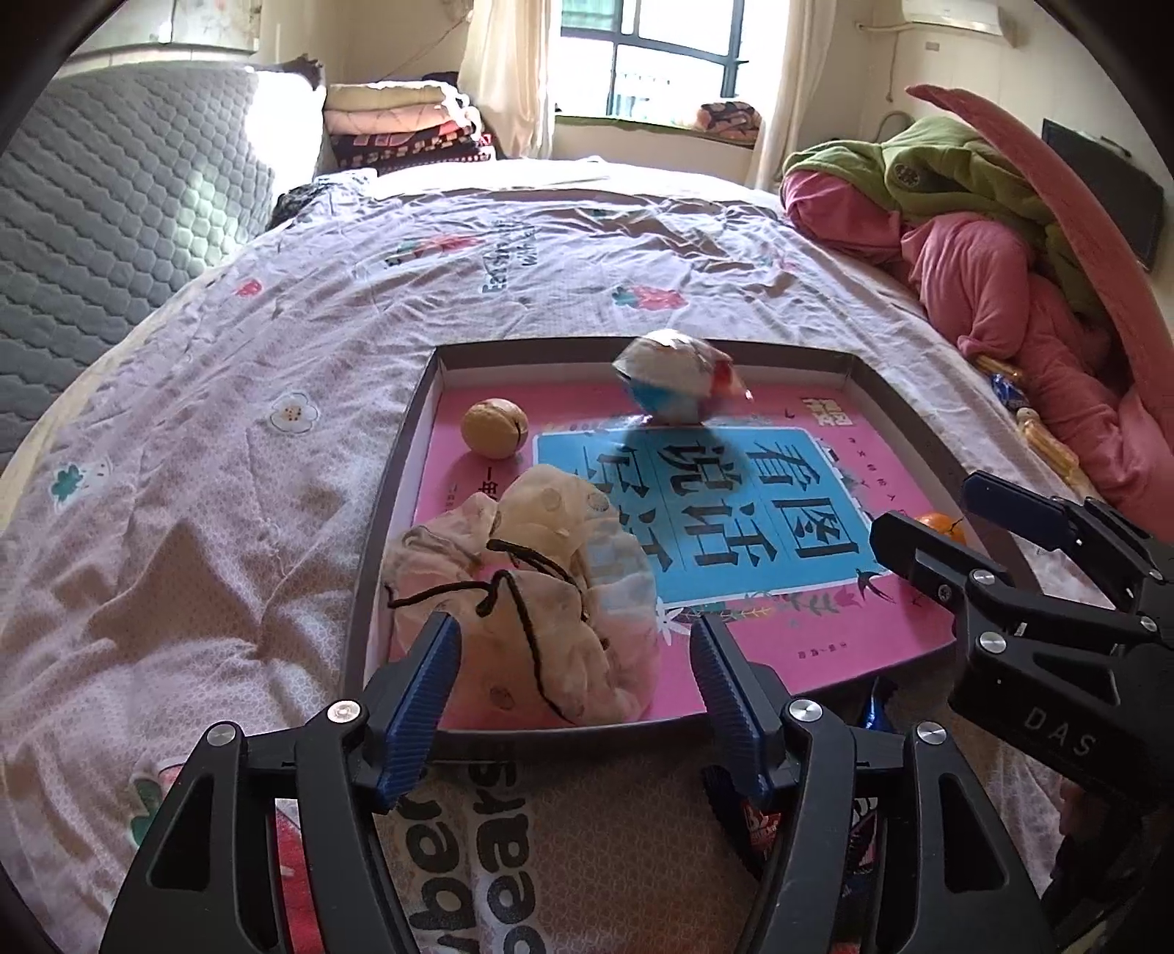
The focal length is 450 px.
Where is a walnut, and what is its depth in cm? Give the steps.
Position in the image: (496, 428)
Opposite edges: (460, 428), (528, 428)
Size in pixels = 528 - 460 = 68 px
Actual size ~ 3.3 cm
Depth = focal length * actual size / size in pixels = 450 * 3.3 / 68 = 21.8 cm
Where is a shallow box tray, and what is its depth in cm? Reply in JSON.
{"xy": [866, 371], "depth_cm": 27.0}
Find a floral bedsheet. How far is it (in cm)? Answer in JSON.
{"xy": [221, 441], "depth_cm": 21.0}
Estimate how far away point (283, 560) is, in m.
0.18
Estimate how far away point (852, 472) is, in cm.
22.9
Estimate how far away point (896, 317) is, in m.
0.41
